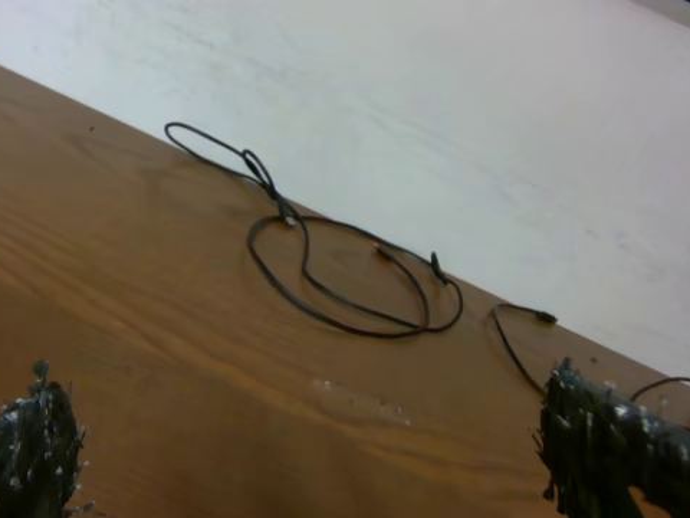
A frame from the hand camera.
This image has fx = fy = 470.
What's the distance from my viewpoint to the surface at (x=684, y=65)? It's 53.8 cm away.
Camera distance of the surface at (x=276, y=327)? Close to 40.4 cm.
the depth at the surface at (x=262, y=397)? Roughly 33.1 cm from the viewpoint.
Between the surface at (x=143, y=279) and the surface at (x=367, y=229), how much farther out is the latter? by 27.2 cm
How far is the surface at (x=204, y=209) from me, looking through this camera? 51.4 cm or so.
what depth is the surface at (x=6, y=307) at The depth is 29.0 cm.
What's the as-the-crow-flies distance from the surface at (x=262, y=397) to the surface at (x=276, y=327)? Looks like 8.4 cm.
